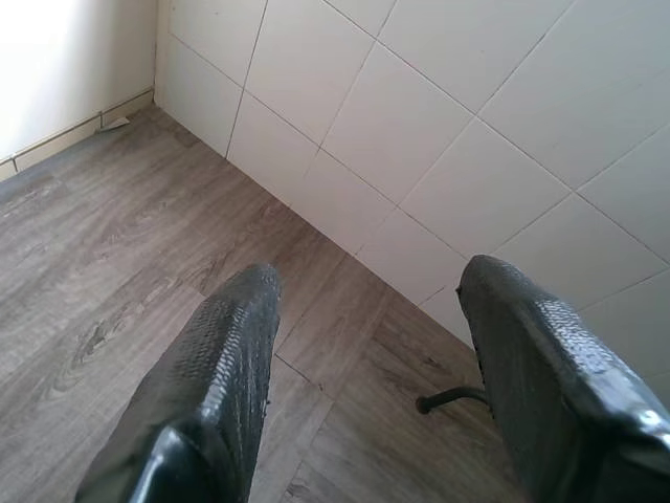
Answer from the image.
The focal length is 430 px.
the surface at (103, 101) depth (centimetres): 86
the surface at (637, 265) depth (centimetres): 68
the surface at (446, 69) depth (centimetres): 63
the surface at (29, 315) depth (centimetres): 68
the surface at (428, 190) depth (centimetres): 79
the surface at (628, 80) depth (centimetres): 53
